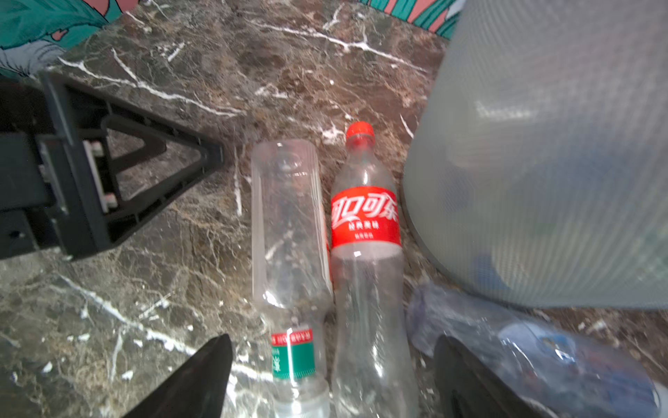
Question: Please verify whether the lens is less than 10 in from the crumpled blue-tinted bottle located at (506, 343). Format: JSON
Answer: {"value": true}

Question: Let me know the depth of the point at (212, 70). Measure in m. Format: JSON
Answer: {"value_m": 0.331}

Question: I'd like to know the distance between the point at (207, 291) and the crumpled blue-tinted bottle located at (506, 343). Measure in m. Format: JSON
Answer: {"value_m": 0.250}

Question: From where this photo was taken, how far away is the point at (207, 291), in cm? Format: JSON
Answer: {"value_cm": 22.5}

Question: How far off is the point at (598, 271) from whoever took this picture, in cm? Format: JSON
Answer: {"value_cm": 11.6}

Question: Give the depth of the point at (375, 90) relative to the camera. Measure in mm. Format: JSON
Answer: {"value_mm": 322}

